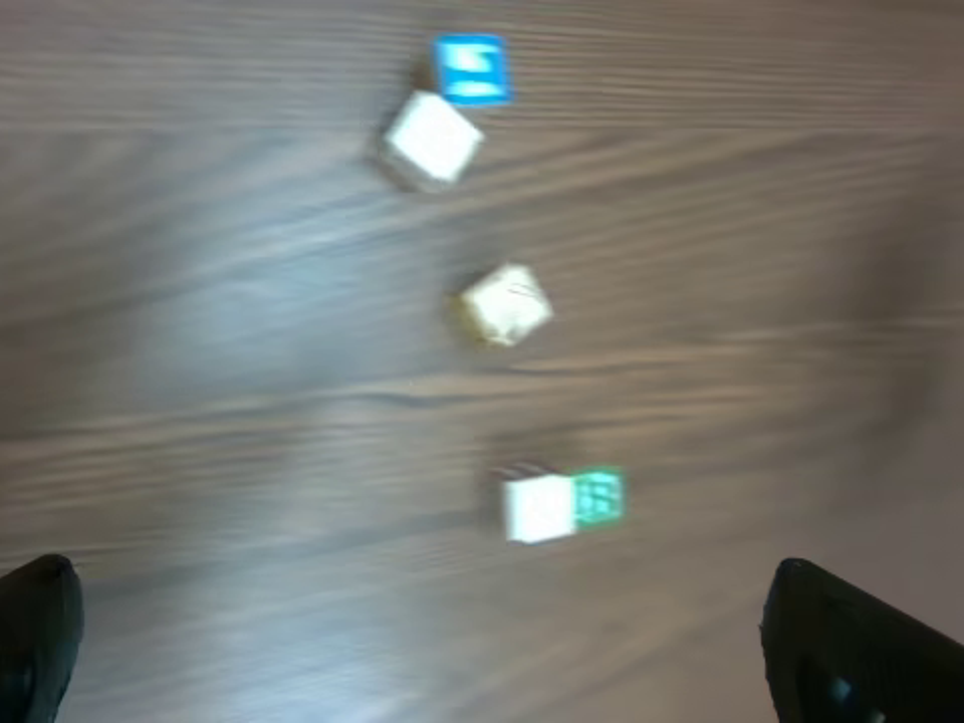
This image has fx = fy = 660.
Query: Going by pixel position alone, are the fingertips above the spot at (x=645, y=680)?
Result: Yes.
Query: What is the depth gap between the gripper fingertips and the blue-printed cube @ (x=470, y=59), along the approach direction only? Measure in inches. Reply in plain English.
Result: I'd say 9.9 inches.
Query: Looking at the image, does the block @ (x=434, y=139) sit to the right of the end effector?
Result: Yes
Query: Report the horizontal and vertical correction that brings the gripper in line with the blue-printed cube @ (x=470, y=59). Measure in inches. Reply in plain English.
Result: 1.0 inches to the right and 2.6 inches up, then it's aligned.
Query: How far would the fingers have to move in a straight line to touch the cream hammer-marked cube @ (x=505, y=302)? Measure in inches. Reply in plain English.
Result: Around 8.9 inches, I'd say.
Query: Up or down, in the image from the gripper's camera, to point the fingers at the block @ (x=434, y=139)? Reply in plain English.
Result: Up in the wrist-cam view.
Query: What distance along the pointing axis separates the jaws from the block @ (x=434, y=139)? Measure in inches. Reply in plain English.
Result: Still 9.2 inches.
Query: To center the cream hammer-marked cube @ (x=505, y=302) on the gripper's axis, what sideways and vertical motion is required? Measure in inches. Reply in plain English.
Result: The sideways and vertical offset from the gripper's axis to the cream hammer-marked cube @ (x=505, y=302) is 1.7 inches to the right and 1.5 inches down.
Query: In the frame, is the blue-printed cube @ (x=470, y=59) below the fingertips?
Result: No.
